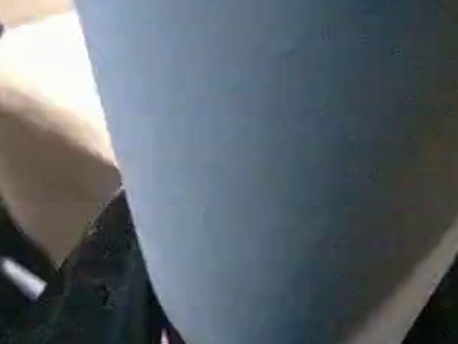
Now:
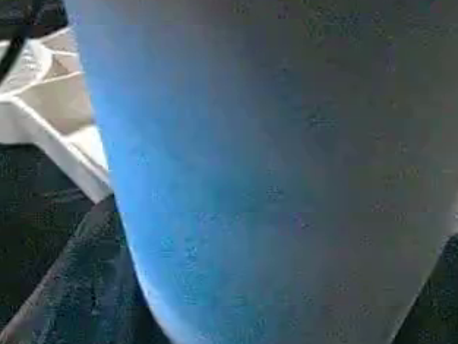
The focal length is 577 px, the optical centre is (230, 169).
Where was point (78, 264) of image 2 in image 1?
on the gripper
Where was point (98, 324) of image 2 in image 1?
on the gripper
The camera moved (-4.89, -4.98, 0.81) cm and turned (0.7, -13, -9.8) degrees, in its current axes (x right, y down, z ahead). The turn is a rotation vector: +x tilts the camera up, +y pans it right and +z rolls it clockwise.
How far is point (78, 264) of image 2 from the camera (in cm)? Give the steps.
Match in image 1: it moves with the camera, so can't triangulate
Depth ≈ 7.9 cm
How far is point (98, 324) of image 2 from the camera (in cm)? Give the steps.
Match in image 1: it moves with the camera, so can't triangulate
Depth ≈ 7.2 cm
